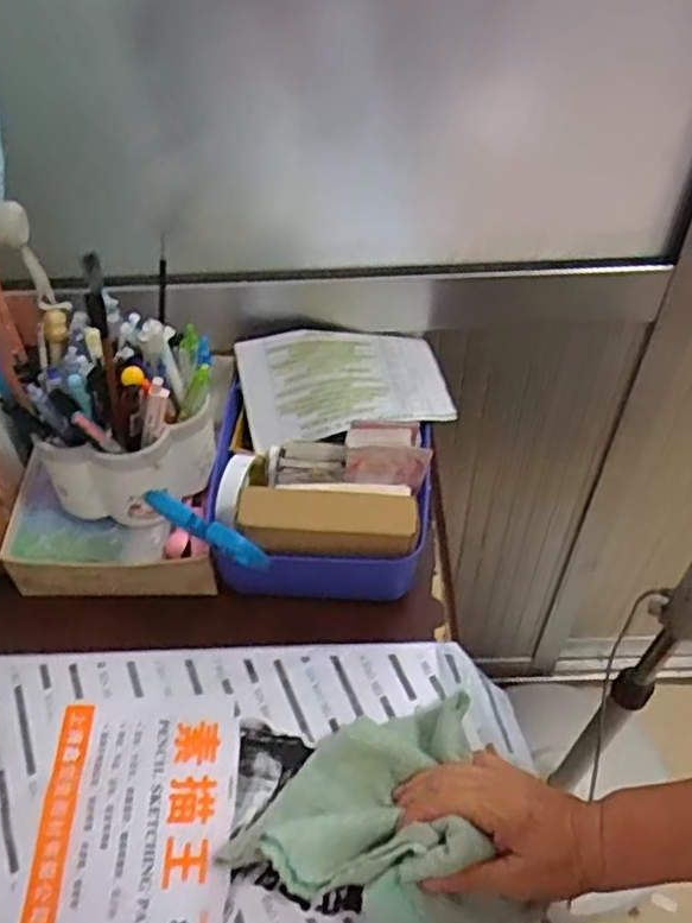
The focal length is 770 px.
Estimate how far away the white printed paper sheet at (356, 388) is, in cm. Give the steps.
Opposite edges: (242, 398), (439, 365)
Real size ≈ 19.1 cm
Size in the image = √((439 − 242)² + (398 − 365)²) = 200 px
Distance from the camera = focal length × real size / size in the image = 770 × 19.1 / 200 = 73.5 cm
